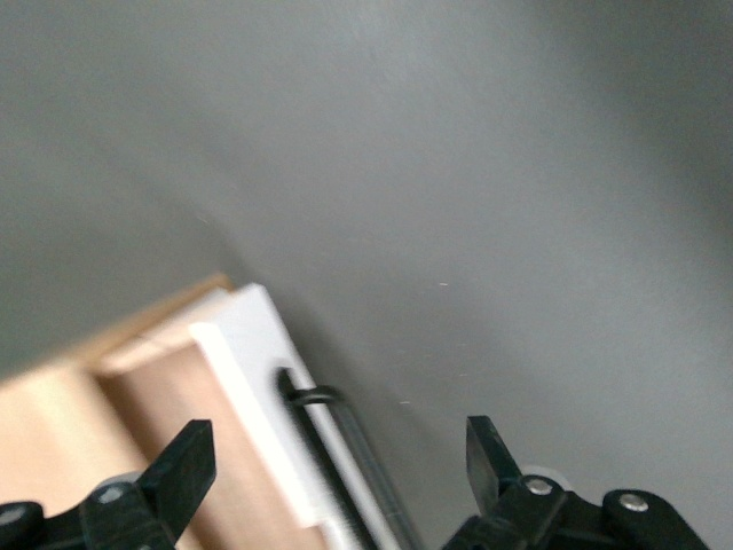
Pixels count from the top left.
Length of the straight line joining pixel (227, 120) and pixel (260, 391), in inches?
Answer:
10 in
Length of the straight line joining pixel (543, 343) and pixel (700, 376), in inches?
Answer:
6 in
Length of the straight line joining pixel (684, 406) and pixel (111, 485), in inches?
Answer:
19 in
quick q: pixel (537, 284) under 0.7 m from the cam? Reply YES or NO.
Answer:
YES
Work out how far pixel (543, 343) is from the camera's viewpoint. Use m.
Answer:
0.42 m
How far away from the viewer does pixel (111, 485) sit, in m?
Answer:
0.11 m
